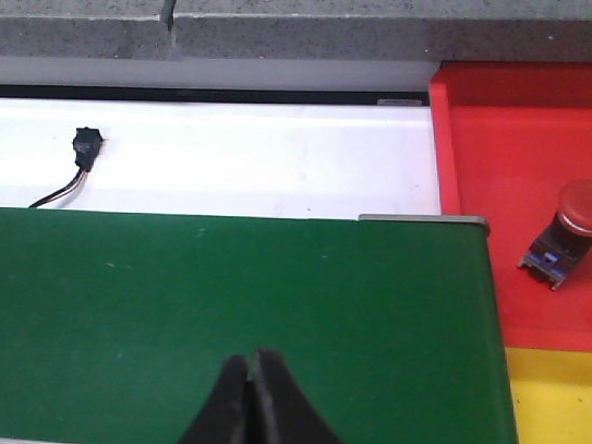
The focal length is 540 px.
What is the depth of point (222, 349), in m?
0.299
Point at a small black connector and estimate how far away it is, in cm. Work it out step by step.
Position in the image: (87, 142)
Opposite edges: (72, 143), (98, 152)
Apparent size = √((98 - 72)² + (152 - 143)²) = 28 px
Physical size ≈ 2.3 cm
Depth = focal length × physical size / apparent size = 540 × 2.3 / 28 = 44.4 cm
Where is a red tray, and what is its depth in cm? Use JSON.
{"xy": [516, 124], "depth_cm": 44.9}
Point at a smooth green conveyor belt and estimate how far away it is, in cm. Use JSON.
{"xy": [58, 326], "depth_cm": 31.5}
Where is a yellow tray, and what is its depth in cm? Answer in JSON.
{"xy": [554, 382], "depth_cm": 33.6}
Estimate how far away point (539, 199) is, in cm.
40.8
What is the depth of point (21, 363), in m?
0.305
